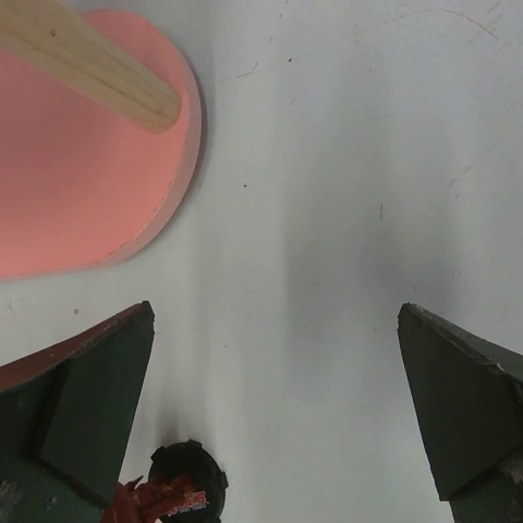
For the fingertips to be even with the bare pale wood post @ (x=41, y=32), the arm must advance 3.9 inches.
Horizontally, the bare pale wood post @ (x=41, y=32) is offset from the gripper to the left.
